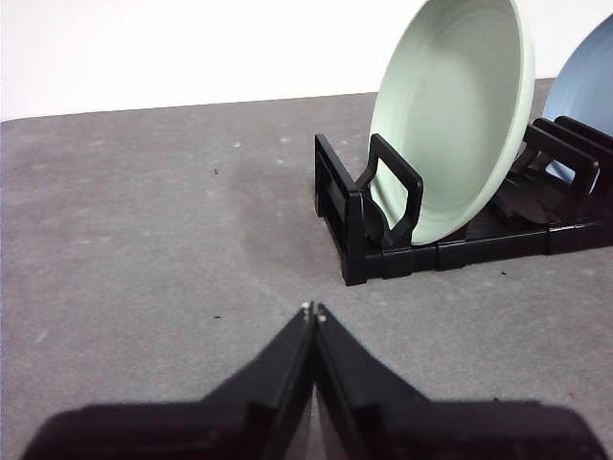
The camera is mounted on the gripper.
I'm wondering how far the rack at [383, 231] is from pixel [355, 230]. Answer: Roughly 48 mm
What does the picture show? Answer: A pale green plate and a blue one stand in a black rack on a grey surface, with a dark gripper at the bottom edge.
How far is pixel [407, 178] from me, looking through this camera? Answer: Roughly 325 mm
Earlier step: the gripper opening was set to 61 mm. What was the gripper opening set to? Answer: The gripper opening was set to 61 mm.
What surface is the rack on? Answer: It is on a flat grey surface.
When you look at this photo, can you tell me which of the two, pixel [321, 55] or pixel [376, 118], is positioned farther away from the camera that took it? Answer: Pixel [321, 55]
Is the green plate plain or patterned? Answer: Plain
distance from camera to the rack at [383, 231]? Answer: Roughly 348 mm
